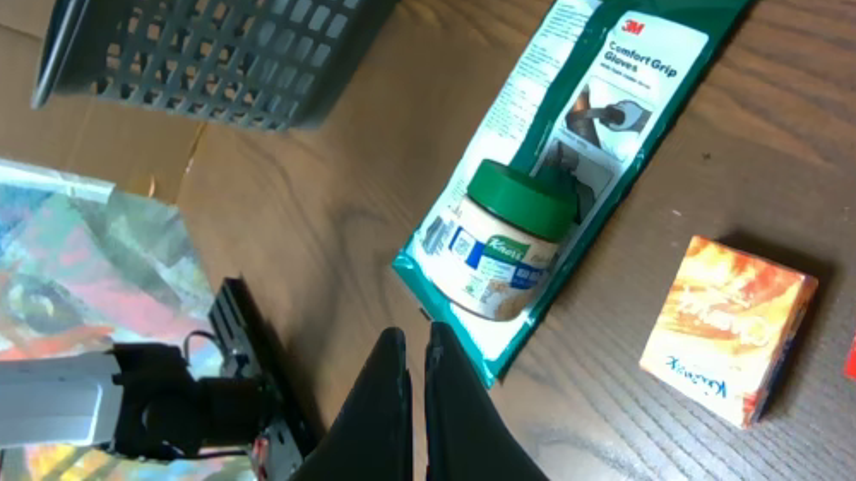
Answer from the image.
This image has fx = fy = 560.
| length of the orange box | 7.3cm |
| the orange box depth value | 25.7cm |
